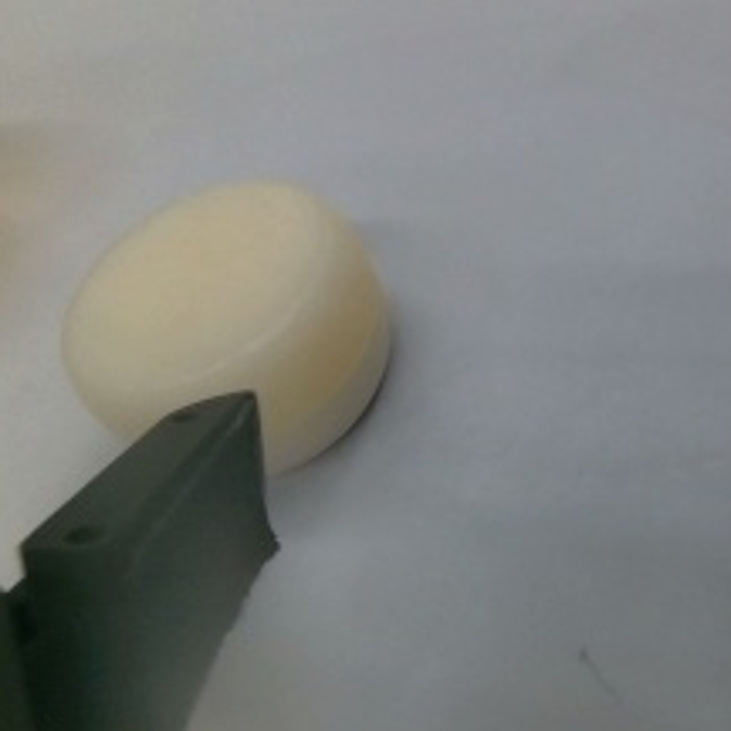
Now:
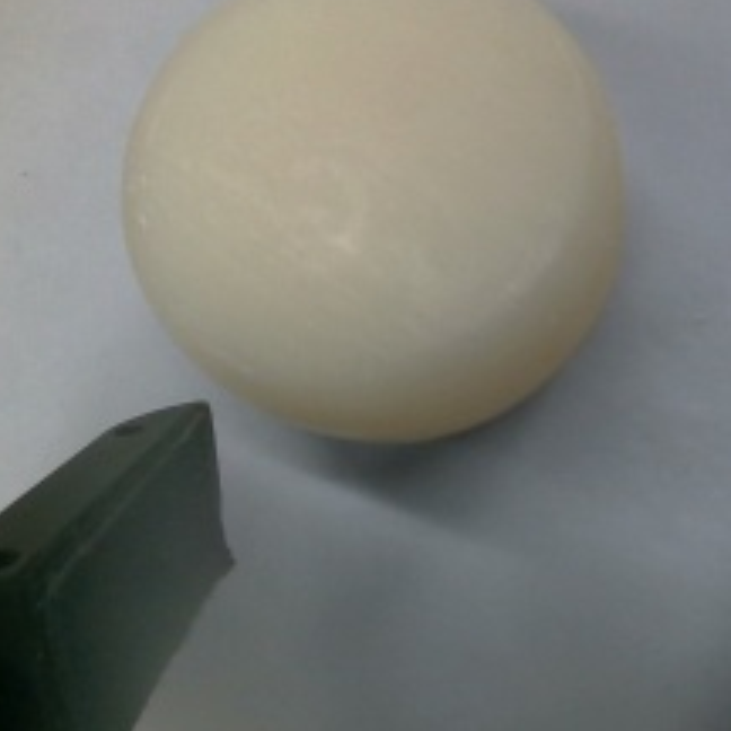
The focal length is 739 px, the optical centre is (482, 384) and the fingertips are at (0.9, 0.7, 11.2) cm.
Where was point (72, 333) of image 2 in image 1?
[38, 480]
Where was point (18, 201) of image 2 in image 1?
[16, 404]
